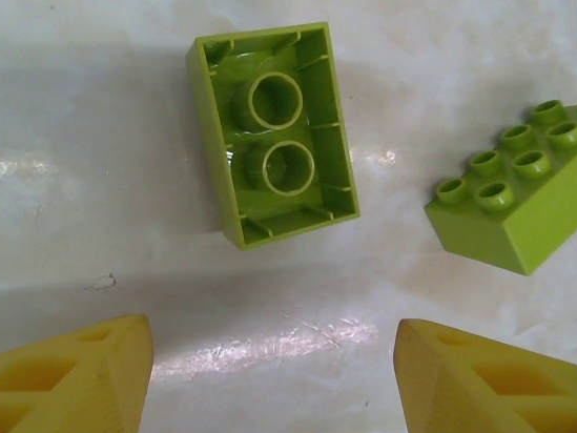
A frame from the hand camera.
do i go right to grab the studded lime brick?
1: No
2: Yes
2
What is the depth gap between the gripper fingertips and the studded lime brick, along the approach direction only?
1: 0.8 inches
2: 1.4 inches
2
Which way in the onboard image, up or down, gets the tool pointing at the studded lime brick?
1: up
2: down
1
